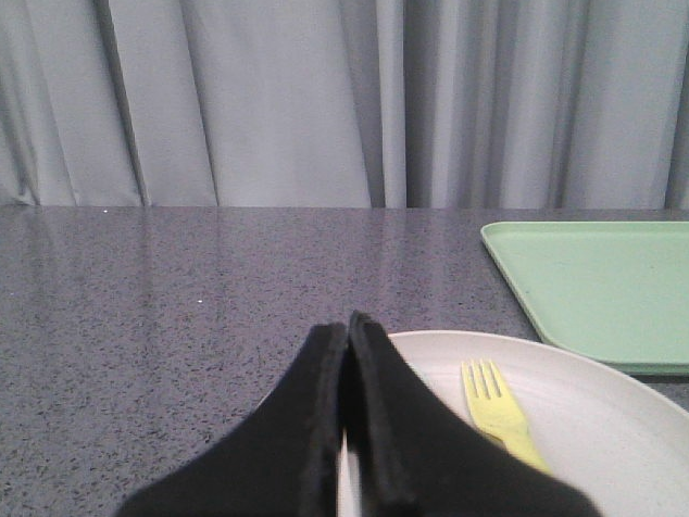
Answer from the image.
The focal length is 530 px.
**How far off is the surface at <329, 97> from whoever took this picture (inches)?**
around 24.0 inches

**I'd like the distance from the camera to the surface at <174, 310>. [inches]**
around 15.8 inches

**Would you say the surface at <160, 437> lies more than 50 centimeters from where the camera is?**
nope

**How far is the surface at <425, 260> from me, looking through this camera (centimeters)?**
around 49.0 centimeters

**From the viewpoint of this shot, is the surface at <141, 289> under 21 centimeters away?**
nope

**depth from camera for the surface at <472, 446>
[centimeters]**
around 7.1 centimeters

